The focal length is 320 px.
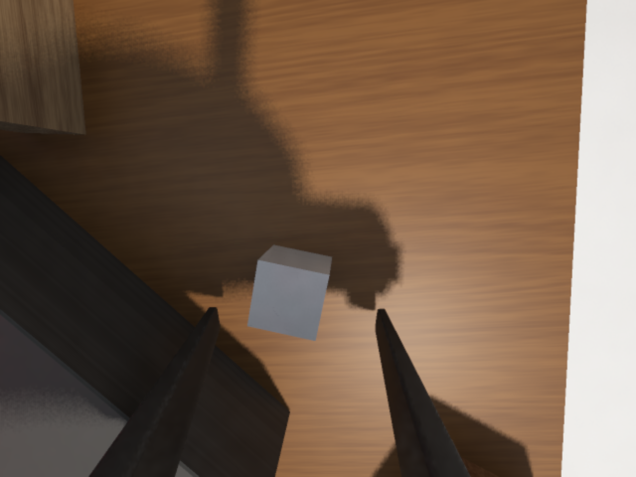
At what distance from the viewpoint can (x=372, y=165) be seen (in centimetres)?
14.9

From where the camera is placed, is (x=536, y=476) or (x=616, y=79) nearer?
(x=616, y=79)

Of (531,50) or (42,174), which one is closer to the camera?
(531,50)

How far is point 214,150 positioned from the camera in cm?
15.3

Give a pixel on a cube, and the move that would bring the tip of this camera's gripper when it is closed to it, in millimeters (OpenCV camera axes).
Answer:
[289,292], offset (-2, -14, -17)

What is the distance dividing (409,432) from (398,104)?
0.126 m

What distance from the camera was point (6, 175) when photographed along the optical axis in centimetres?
15.5

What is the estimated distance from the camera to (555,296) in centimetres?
15.3

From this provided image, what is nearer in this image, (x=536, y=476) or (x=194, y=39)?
(x=194, y=39)

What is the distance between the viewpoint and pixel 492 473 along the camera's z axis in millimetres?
173

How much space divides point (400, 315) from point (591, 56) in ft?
0.453

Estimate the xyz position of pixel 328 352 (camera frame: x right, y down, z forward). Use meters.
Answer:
(0.005, 0.059, 0.168)

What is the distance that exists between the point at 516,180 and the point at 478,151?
21 mm

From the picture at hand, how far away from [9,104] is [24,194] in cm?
5.0

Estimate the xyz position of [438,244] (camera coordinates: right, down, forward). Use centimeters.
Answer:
(5.7, 0.3, 15.3)

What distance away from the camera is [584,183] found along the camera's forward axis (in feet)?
0.476

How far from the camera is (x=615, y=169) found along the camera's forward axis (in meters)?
0.143

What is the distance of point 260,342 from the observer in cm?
17.0
